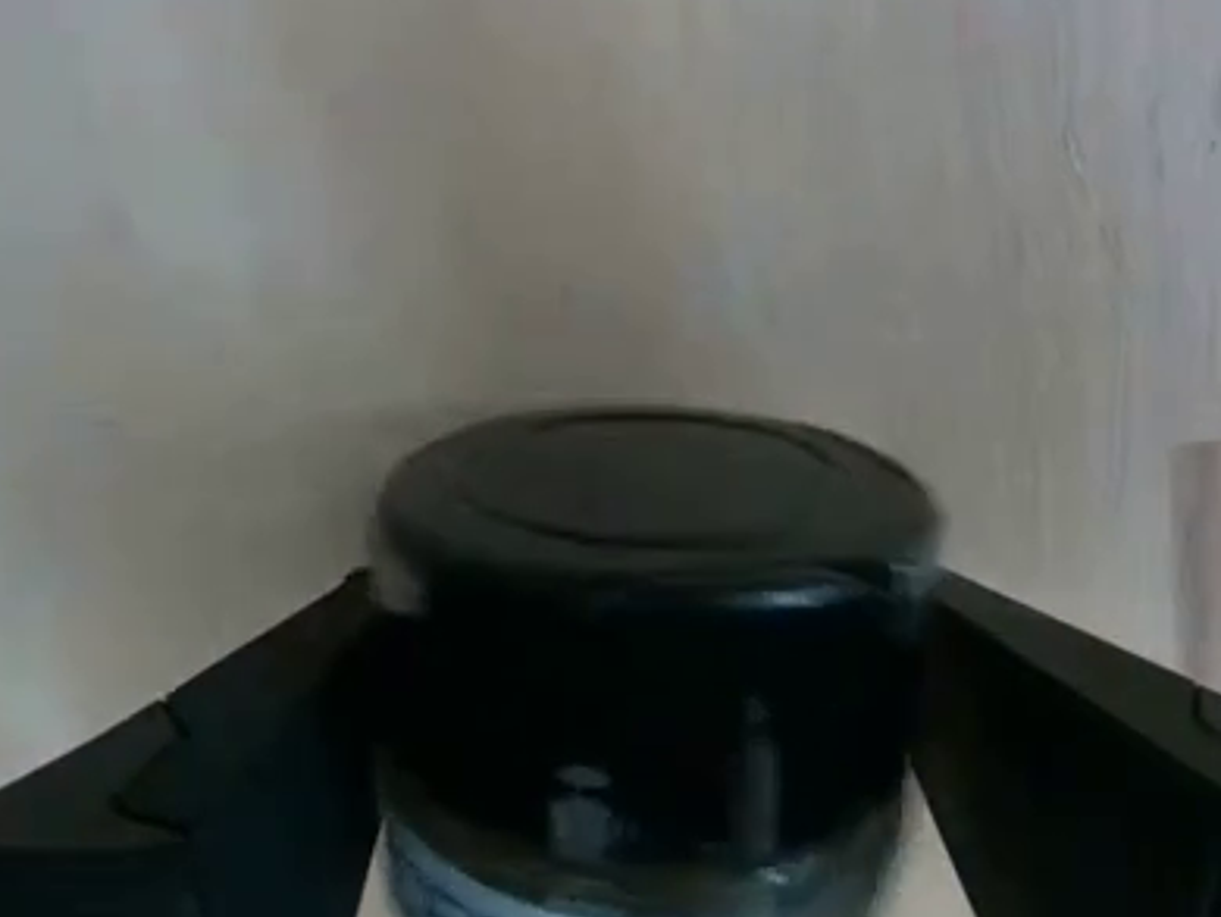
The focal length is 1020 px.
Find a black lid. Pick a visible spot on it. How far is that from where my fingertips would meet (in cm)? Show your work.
Where the fingertips would meet: pixel (668, 625), depth ≈ 10.9 cm
Black lid: pixel (655, 568), depth ≈ 7.6 cm
Ahead = object depth - fingertip depth = 7.6 - 10.9 = -3.3 cm
Right of the fingertips ≈ -0.4 cm
Down from the fingertips ≈ -1.0 cm
Straight-line distance = √(ahead² + right² + down²) = √((-3.3)² + (-0.4)² + (-1.0)²) = 3.5 cm
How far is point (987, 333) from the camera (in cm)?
10.2
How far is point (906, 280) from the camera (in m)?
0.100
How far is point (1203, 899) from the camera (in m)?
0.066
